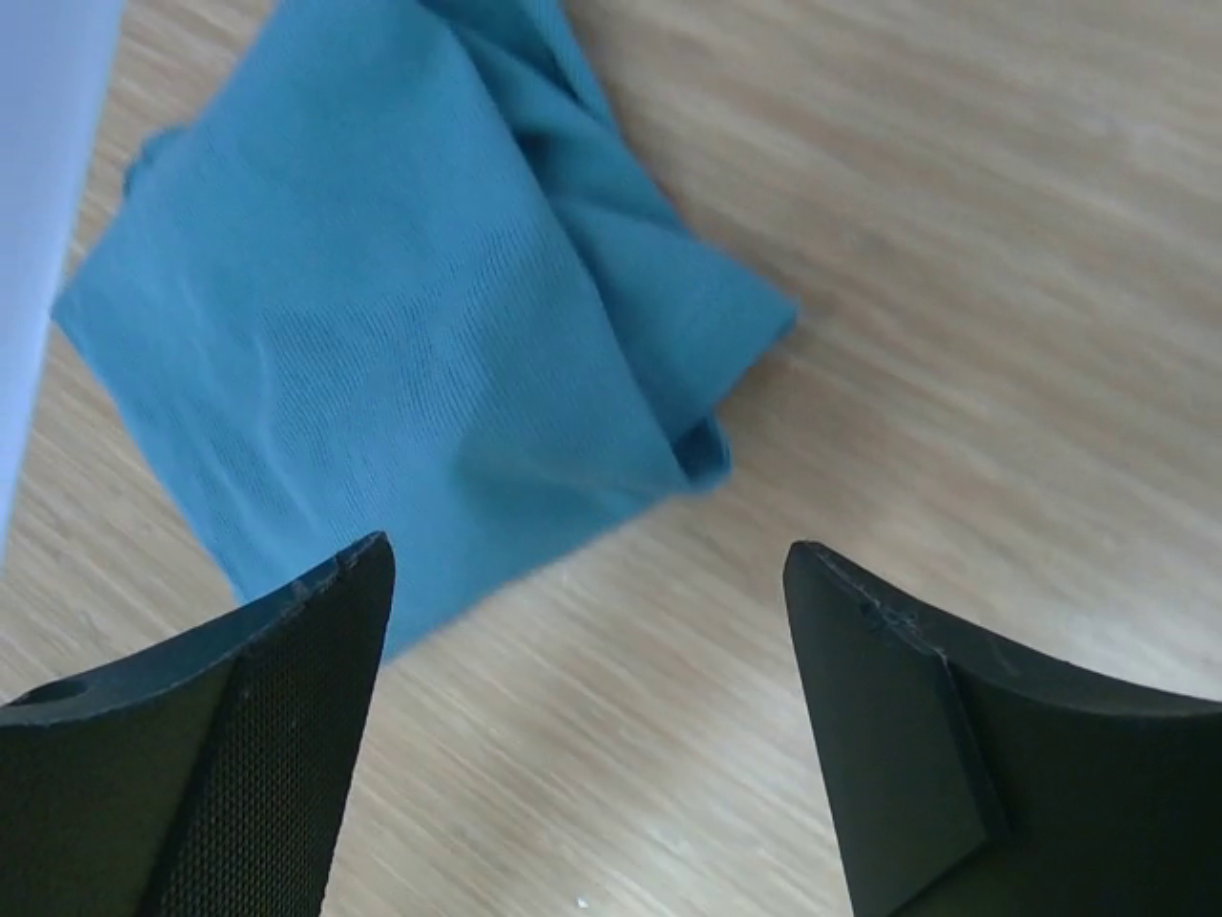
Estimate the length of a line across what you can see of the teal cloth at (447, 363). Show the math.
True size ≈ 15.3 cm
Edges: (229, 80), (584, 541)
Size in pixels = √((584 - 229)² + (541 - 80)²) = 582 px
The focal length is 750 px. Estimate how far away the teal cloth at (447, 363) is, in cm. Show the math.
Depth = focal length × true size / size in pixels = 750 × 15.3 / 582 = 19.7 cm
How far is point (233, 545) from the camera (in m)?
0.23
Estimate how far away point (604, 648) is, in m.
0.22
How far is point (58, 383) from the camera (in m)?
0.29
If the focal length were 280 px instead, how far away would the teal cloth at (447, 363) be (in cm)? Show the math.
Depth = focal length × true size / size in pixels = 280 × 15.3 / 582 = 7.4 cm
